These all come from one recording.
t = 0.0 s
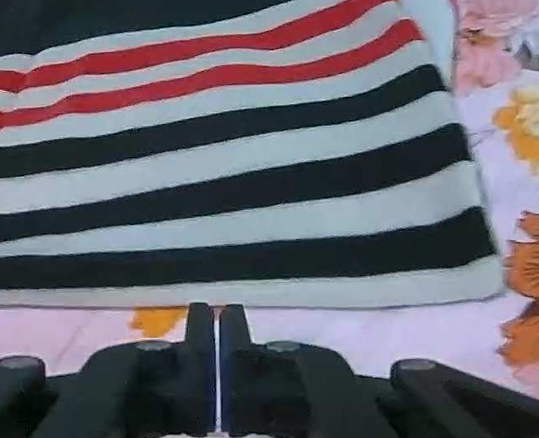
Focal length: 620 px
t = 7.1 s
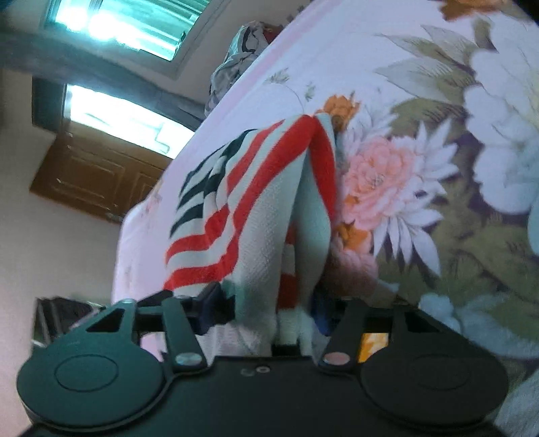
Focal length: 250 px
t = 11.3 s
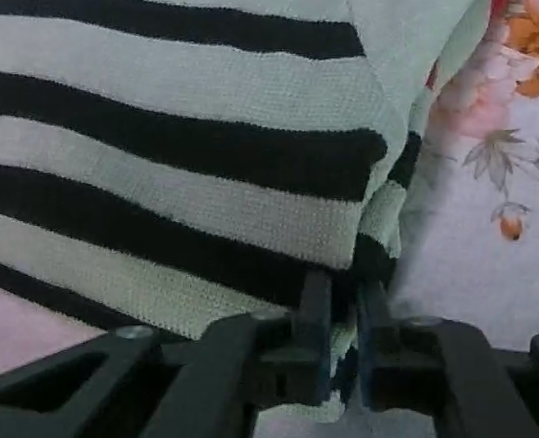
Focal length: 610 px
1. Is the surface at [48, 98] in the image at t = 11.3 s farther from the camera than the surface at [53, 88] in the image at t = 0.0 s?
no
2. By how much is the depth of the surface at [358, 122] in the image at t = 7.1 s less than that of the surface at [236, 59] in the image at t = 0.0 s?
13.8 cm
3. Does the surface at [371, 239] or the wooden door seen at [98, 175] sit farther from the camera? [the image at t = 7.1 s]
the wooden door seen at [98, 175]
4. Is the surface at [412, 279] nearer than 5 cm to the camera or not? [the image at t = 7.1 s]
no
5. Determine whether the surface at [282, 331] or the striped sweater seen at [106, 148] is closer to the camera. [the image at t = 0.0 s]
the surface at [282, 331]
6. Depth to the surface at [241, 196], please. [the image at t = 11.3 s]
16.5 cm
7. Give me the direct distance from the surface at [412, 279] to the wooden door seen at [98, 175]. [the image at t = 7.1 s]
271.8 cm
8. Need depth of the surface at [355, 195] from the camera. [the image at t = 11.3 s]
15.3 cm
